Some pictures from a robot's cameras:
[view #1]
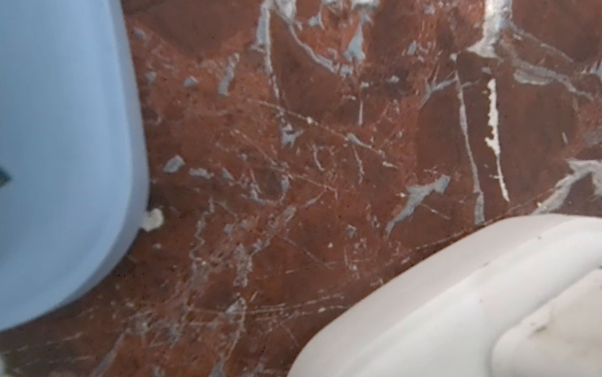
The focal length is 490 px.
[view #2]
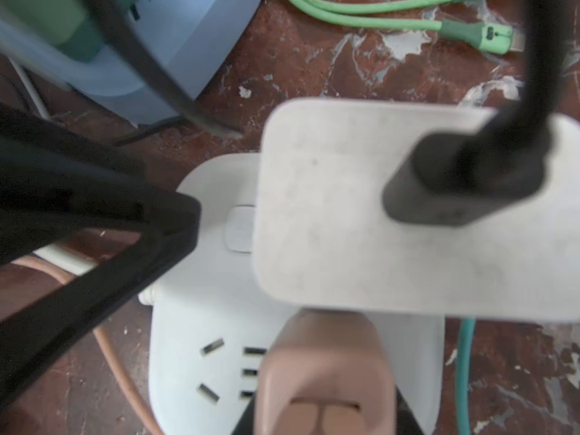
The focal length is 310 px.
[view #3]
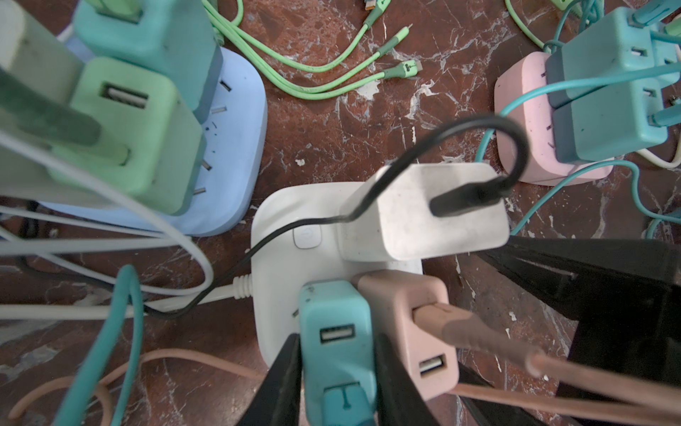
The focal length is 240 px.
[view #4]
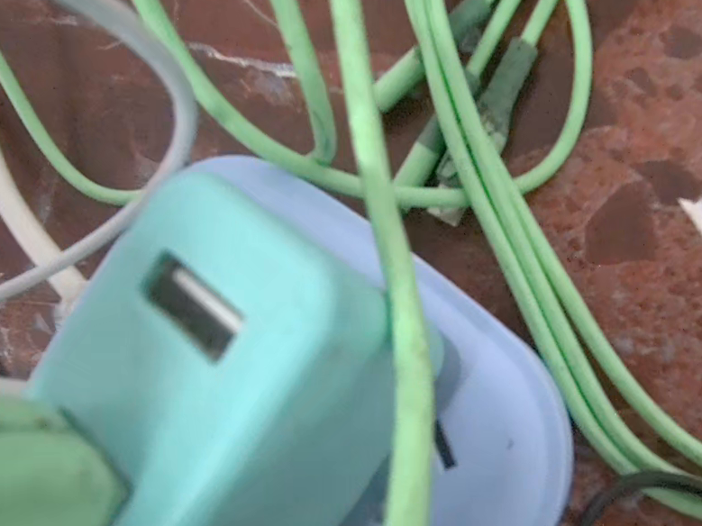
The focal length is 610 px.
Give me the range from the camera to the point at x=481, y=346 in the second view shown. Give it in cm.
Around 12.3 cm.
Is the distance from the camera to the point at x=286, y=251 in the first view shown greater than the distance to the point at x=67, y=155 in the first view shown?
Yes
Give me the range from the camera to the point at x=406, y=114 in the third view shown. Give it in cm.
Approximately 19.1 cm.
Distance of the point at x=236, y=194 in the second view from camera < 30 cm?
Yes
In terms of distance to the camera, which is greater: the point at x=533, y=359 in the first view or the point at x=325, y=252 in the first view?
My answer is the point at x=325, y=252 in the first view.
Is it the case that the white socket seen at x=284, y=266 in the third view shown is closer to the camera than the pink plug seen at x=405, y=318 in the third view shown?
No
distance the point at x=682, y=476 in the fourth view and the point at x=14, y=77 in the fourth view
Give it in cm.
It's about 19.7 cm.
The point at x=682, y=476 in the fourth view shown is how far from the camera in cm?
It's about 10.3 cm away.
